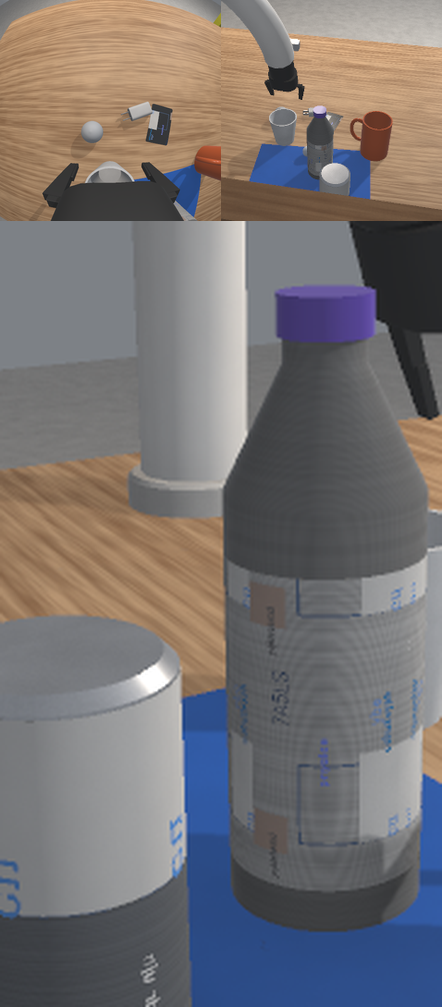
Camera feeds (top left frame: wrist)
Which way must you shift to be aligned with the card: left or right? right
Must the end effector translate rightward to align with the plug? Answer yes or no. yes
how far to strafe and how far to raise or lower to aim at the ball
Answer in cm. left 2.9, then up 1.6
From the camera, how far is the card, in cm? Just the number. 24.2
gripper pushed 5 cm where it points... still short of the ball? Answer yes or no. yes
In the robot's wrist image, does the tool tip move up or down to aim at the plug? up
